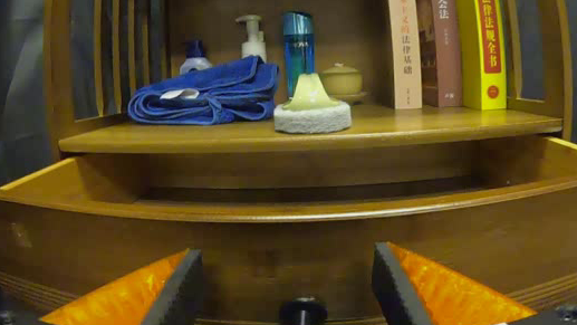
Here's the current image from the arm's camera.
the surface at (67,5) camera range: 34.0 centimeters
dist the surface at (231,58) to the surface at (242,124): 30.6 centimeters
farther of the surface at (484,312) and the surface at (231,58): the surface at (231,58)
depth offset the surface at (242,124) relative to the surface at (499,231): 25.7 centimeters
